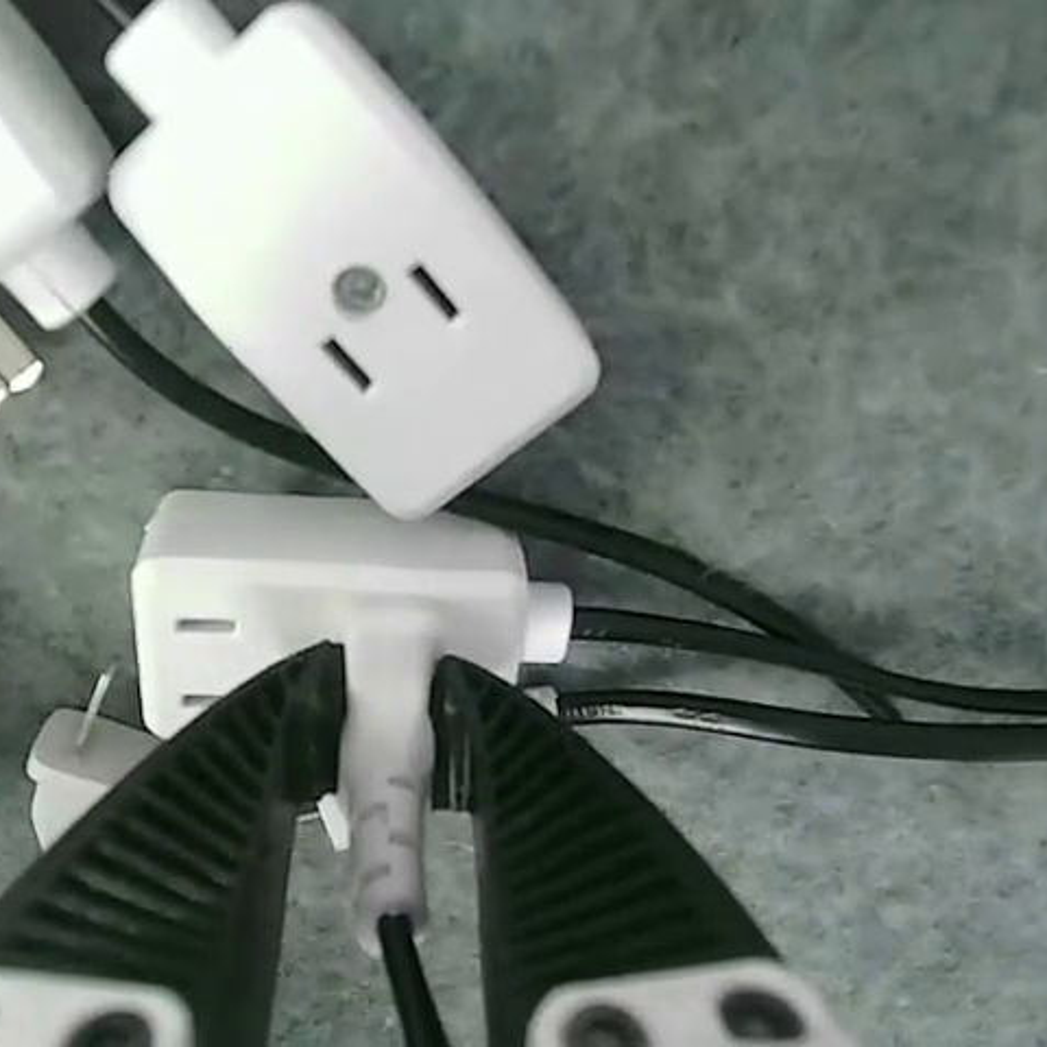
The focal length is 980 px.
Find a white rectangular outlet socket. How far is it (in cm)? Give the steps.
Position in the image: (289, 219)
Endpoints: (210, 329), (443, 142)
Size in pixels = √((443 - 210)² + (329 - 142)²) = 299 px
Real size ≈ 3.5 cm
Distance = focal length × real size / size in pixels = 980 × 3.5 / 299 = 11.5 cm
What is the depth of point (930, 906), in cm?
18.5
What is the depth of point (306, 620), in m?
0.15
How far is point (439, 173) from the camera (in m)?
0.11
